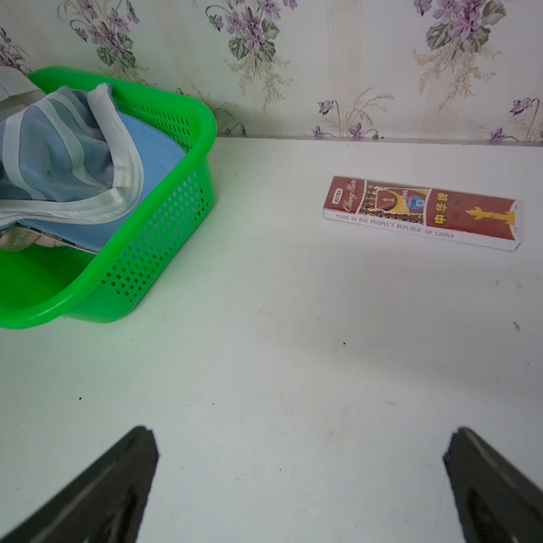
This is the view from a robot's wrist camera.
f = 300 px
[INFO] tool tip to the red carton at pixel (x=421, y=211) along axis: 0.245 m
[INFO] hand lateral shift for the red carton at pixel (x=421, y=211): right by 0.128 m
